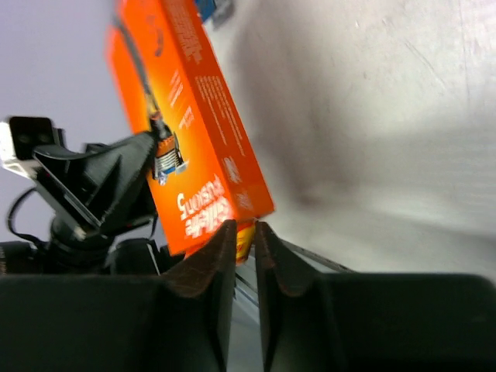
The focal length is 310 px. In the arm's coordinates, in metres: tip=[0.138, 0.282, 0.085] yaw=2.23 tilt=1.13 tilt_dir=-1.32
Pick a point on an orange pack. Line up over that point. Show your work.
Orange pack: at (205, 178)
Spot straight below the gripper: (252, 219)
Error right in the image ≈ -0.035 m
Error up in the image ≈ 0.008 m
Image right, in the arm's axes = (cos(yaw), sin(yaw)) = (cos(2.23), sin(2.23)) = (-0.612, 0.790)
Image up, in the arm's axes = (-sin(yaw), cos(yaw)) = (-0.790, -0.612)
Move = error right * image right + error up * image up = -0.035 * (-0.612, 0.790) + 0.008 * (-0.790, -0.612) = (0.015, -0.033) m
Goal = tip + move = (0.138, 0.282) + (0.015, -0.033) = (0.153, 0.249) m
Length of the move = sqrt(0.015^2 + (-0.033)^2) = 0.036 m
Already lined up (within 0.02 m)? 0.036 >= 0.02, so no
